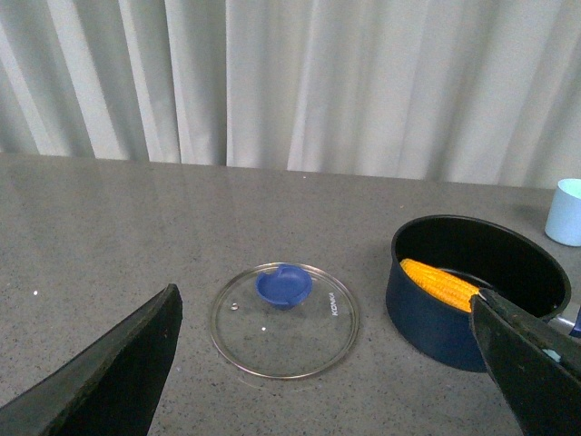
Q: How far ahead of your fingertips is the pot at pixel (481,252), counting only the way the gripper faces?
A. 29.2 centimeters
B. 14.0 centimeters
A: A
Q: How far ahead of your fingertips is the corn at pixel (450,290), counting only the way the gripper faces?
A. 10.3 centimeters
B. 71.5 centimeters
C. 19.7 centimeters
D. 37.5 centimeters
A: C
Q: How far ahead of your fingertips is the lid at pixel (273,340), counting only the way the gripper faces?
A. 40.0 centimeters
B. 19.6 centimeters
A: B
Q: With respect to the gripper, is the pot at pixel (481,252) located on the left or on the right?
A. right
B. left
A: A
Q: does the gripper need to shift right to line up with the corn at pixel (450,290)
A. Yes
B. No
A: A
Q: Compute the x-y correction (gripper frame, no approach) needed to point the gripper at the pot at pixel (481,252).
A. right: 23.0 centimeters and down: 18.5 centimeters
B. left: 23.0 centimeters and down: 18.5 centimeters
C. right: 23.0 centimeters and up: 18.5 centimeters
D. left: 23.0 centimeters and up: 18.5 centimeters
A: A
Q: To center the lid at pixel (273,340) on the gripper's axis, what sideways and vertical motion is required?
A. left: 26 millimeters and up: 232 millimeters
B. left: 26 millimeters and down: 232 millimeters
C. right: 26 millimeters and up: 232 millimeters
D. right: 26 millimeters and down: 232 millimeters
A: B
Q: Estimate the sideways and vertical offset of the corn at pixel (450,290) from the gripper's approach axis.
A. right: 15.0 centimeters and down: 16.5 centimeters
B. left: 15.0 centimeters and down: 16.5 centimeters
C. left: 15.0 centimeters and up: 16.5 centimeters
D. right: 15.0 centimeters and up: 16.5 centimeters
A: A
